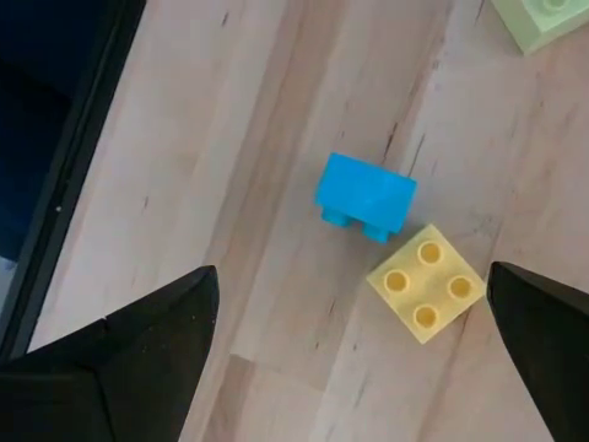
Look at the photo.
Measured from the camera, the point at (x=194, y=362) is 3.6 in away.
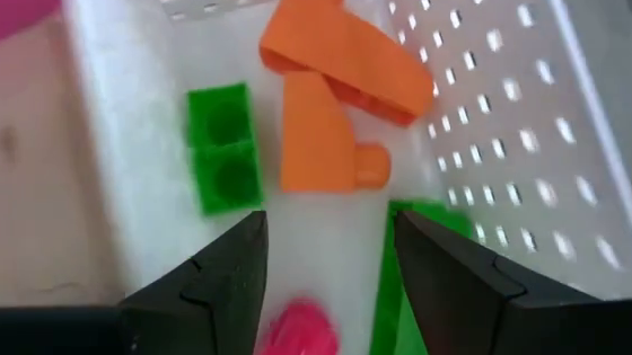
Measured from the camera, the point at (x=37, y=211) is 8.4 in away.
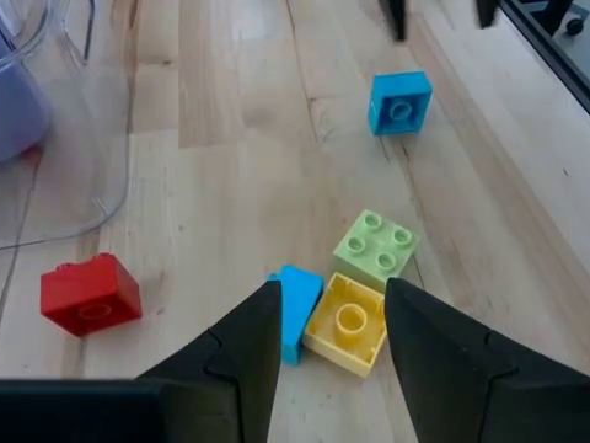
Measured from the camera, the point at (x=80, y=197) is 9.3 in away.
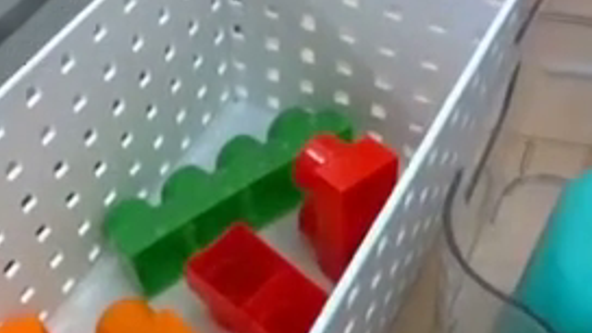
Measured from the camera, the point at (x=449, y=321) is 12.5 in away.
